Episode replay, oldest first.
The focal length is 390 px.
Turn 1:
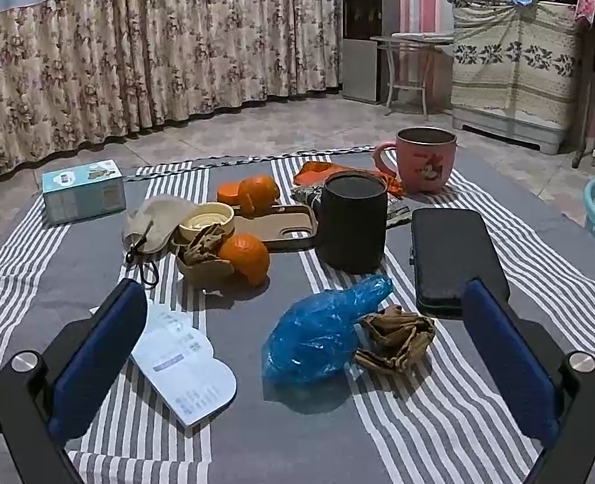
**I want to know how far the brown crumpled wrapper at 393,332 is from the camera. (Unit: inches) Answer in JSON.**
{"result_in": 9.4}

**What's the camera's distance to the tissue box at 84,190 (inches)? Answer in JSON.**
{"result_in": 16.7}

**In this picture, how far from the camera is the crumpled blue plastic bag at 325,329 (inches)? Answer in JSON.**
{"result_in": 9.0}

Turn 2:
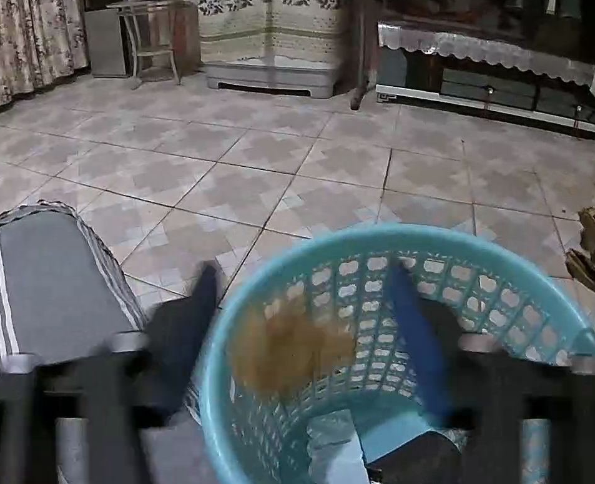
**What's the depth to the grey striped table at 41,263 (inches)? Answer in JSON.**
{"result_in": 11.0}

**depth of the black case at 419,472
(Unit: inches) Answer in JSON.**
{"result_in": 12.0}

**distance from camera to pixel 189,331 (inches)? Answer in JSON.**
{"result_in": 3.8}

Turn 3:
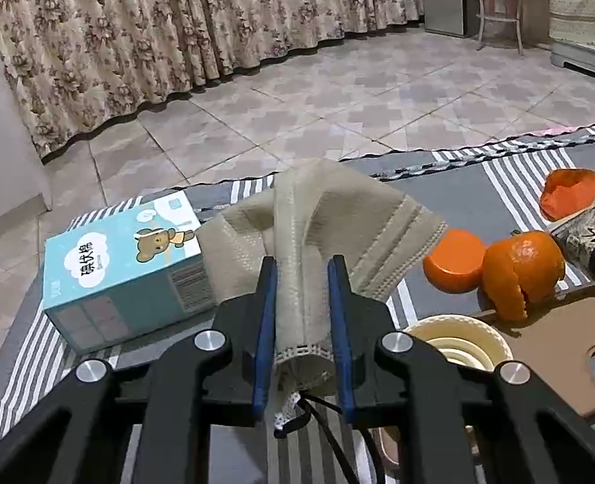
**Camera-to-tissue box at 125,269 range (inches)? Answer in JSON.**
{"result_in": 8.0}

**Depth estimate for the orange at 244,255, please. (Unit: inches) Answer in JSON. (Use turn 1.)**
{"result_in": 12.6}

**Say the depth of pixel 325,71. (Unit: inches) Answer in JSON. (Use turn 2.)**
{"result_in": 70.7}

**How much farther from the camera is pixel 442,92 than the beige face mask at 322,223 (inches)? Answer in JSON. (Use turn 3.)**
{"result_in": 56.3}

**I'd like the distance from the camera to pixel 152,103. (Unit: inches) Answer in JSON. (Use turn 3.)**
{"result_in": 81.3}

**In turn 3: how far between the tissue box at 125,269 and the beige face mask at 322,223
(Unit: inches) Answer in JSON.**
{"result_in": 5.2}

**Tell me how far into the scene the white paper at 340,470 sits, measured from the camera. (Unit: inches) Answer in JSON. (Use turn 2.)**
{"result_in": 13.4}

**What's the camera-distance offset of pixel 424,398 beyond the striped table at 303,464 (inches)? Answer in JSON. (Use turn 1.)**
{"result_in": 1.6}

